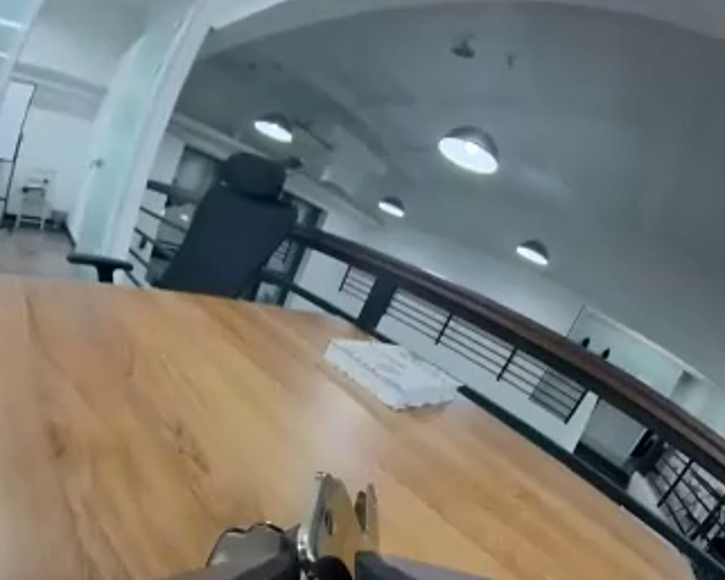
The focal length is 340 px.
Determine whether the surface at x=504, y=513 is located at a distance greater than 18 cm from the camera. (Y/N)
Y

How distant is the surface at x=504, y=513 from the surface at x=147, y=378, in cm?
Best guess: 42.4 cm.

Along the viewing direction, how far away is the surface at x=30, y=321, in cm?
Approximately 28.6 cm.

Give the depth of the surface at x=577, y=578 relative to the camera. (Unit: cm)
That's 25.8 cm.

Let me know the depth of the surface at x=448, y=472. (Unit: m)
It's roughly 0.369 m from the lens.

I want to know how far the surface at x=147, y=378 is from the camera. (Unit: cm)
Estimated at 29.3 cm.

